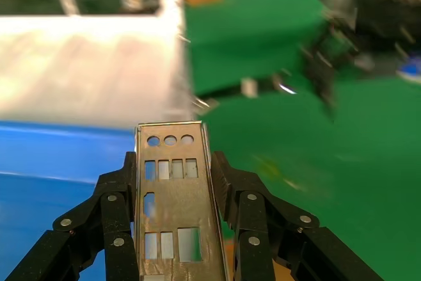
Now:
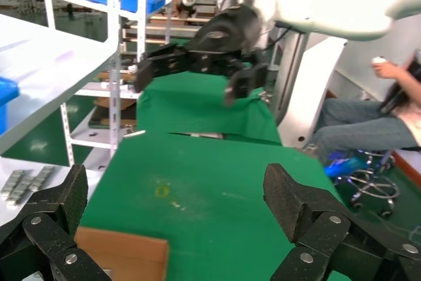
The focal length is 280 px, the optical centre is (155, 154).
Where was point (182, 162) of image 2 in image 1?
[275, 130]
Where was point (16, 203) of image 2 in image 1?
hidden
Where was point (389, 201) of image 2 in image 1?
out of view
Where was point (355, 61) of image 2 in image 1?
out of view
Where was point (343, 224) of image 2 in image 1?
on the gripper
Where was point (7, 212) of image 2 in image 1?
hidden
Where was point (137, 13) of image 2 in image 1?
out of view
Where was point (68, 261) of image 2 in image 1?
on the gripper
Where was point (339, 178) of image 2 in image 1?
out of view
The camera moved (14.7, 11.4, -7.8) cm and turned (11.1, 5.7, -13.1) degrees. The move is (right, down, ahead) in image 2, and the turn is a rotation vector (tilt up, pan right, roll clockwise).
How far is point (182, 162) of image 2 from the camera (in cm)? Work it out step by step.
Same point in image 1: (275, 130)
Lens distortion: small
Without the rotation = (275, 130) rotated by (-11.1, -5.7, 13.1) degrees = (241, 208)
Disparity in x = 241 - 182 = 59 px
Pixels from centre = 241 - 155 = 86 px
Depth = (focal length * move right - pixels from centre * move ahead) / disparity = (280 * 14.7 - 86 * (-7.8)) / 59 = (4116 - (-670.8)) / 59 = 4786.8 / 59 = 81.1 cm
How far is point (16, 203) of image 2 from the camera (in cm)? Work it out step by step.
Same point in image 1: hidden, so can't triangulate
Depth by eye ≈ 78.5 cm
